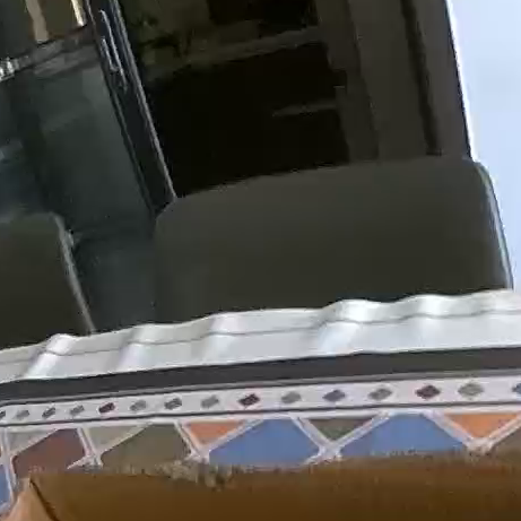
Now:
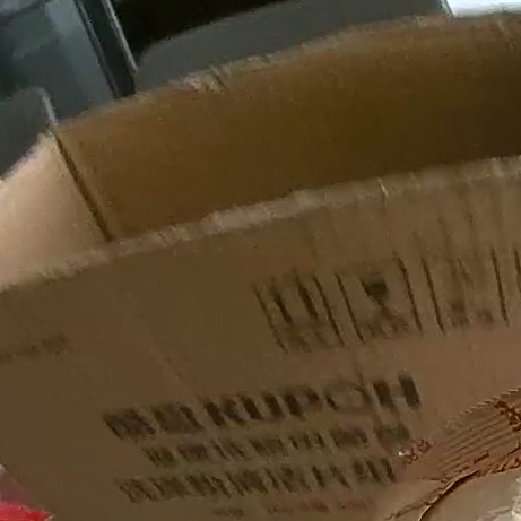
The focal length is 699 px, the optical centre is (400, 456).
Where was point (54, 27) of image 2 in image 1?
[89, 102]
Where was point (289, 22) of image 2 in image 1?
[323, 197]
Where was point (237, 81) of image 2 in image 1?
[245, 482]
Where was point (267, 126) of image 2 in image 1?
out of view
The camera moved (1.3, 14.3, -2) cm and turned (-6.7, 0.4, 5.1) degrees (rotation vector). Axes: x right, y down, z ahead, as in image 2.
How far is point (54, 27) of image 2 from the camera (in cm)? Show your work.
Same point in image 1: (89, 102)
Lens distortion: too large to triangulate
Depth ~ 132.8 cm
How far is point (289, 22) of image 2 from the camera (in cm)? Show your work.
Same point in image 1: (323, 197)
Lens distortion: too large to triangulate
Depth ~ 63.2 cm
